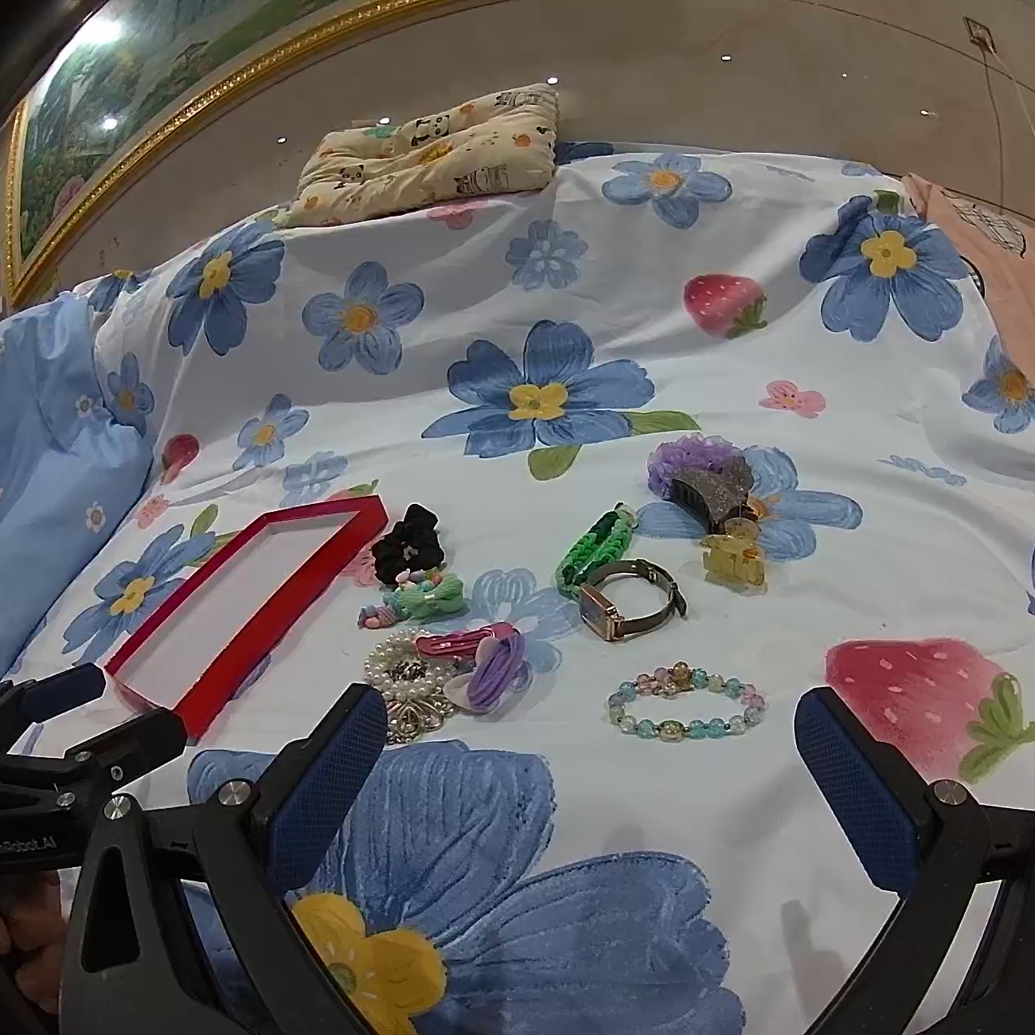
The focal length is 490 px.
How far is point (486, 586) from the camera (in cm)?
33.9
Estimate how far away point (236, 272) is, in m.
0.52
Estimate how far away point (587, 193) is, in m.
0.56
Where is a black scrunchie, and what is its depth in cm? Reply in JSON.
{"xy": [411, 548], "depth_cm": 37.1}
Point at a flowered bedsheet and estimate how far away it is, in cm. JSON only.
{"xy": [517, 365], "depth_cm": 62.9}
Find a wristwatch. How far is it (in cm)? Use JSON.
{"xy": [597, 609], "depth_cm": 28.4}
